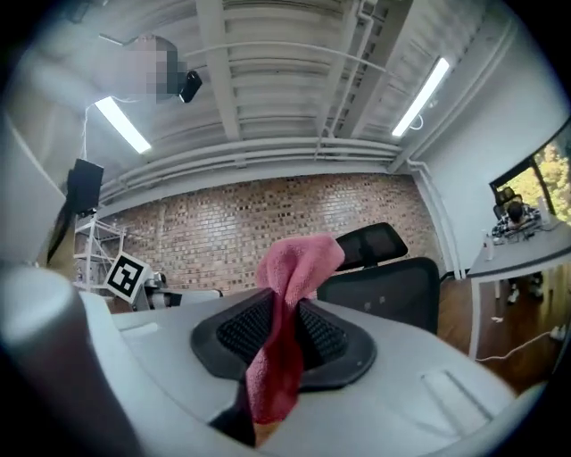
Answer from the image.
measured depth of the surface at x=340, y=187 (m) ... 1.98
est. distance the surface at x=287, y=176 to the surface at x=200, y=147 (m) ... 1.39
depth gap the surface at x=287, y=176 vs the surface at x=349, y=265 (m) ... 1.30
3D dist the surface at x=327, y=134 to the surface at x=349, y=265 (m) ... 1.85
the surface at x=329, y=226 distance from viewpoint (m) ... 1.75
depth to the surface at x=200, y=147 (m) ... 1.64
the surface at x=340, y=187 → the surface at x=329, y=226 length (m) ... 0.69
